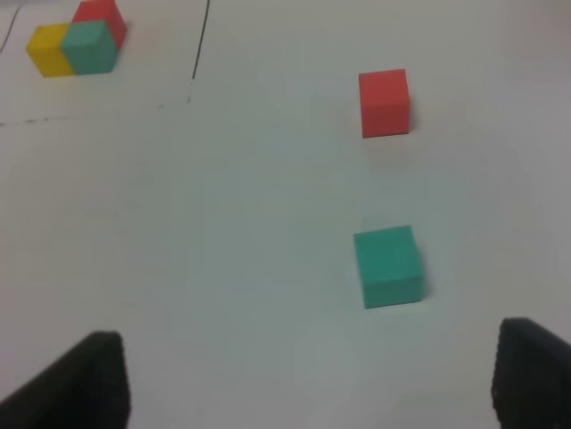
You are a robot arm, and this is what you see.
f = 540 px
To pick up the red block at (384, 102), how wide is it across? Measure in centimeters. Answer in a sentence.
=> The breadth of the red block at (384, 102) is about 4 cm.
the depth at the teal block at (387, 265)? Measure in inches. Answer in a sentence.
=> The teal block at (387, 265) lies at roughly 14 in from the camera.
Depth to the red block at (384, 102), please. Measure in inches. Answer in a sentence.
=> The red block at (384, 102) has a depth from the camera of 18 in.
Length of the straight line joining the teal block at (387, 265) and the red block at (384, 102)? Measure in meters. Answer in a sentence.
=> The real-world distance between the teal block at (387, 265) and the red block at (384, 102) is approximately 0.16 m.
